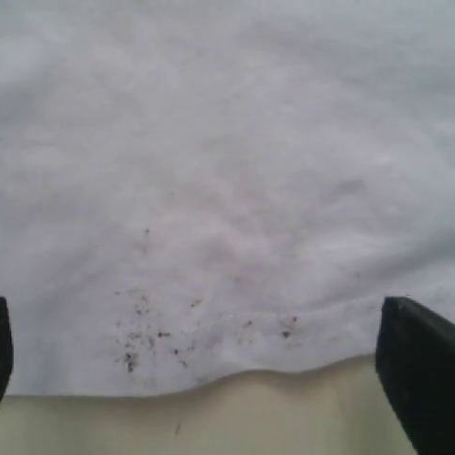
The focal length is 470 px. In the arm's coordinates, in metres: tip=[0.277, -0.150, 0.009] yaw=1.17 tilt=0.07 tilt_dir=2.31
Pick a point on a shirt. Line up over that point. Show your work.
Shirt: at (194, 237)
Where the gripper would land: (195, 289)
Error right in the image ≈ 0.000 m
Error up in the image ≈ 0.016 m
Image right, in the arm's axes = (cos(yaw), sin(yaw)) = (cos(1.17), sin(1.17)) = (0.390, 0.921)
Image up, in the arm's axes = (-sin(yaw), cos(yaw)) = (-0.921, 0.390)
Move = error right * image right + error up * image up = 0.000 * (0.390, 0.921) + 0.016 * (-0.921, 0.390) = (-0.015, 0.006) m
Target = tip + move = (0.277, -0.150) + (-0.015, 0.006) = (0.262, -0.144) m
Length of the move = sqrt((-0.015)^2 + 0.006^2) = 0.016 m
Lined up before the move (within 0.02 m)? 0.016 < 0.02, so yes
